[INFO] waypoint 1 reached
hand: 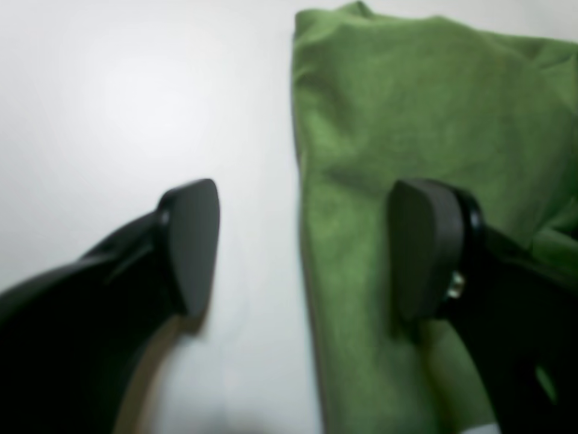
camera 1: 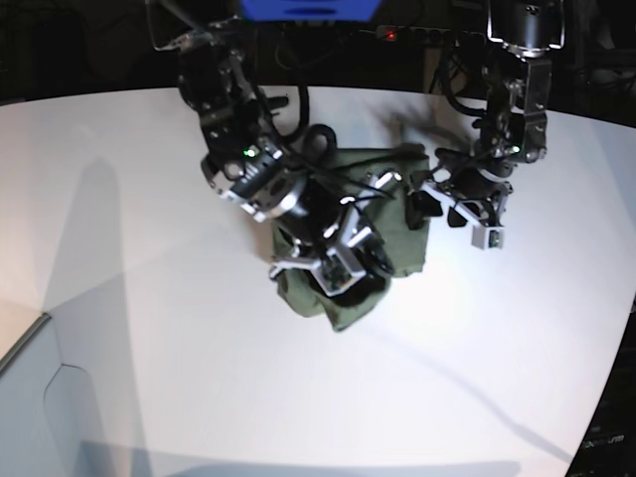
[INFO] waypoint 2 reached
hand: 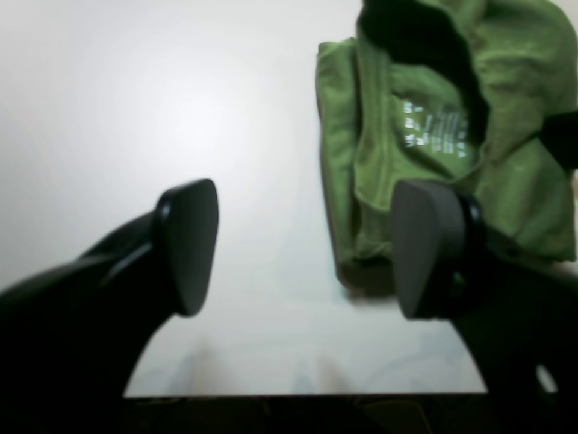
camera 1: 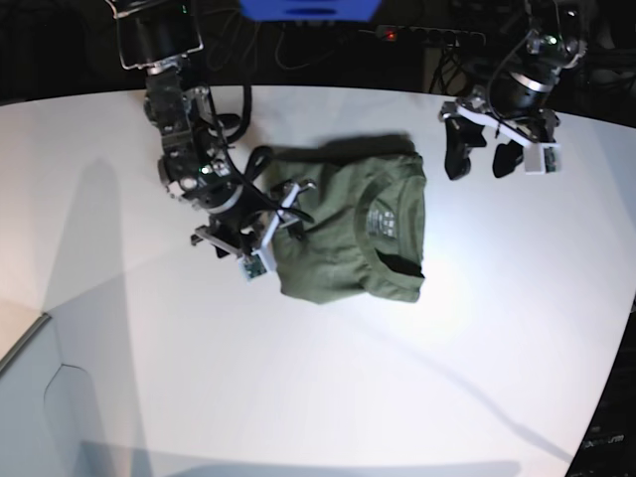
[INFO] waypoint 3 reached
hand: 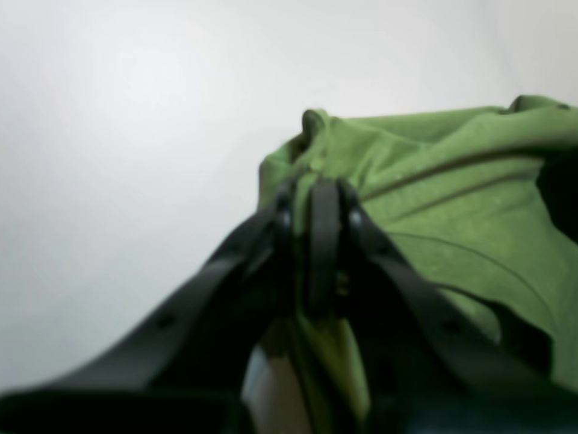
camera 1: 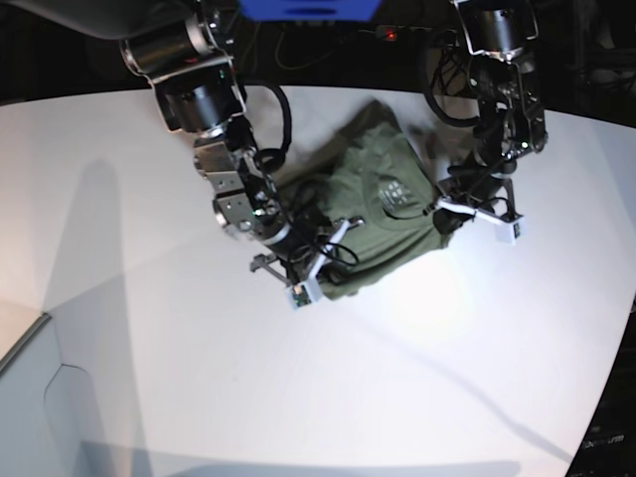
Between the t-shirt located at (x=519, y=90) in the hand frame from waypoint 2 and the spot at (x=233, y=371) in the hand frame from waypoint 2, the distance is 10.1 inches.
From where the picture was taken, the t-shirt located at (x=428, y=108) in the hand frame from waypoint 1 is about 4.9 inches away.
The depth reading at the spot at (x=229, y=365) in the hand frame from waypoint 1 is 4.5 inches.
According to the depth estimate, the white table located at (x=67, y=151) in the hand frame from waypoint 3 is 4.0 inches from the camera.
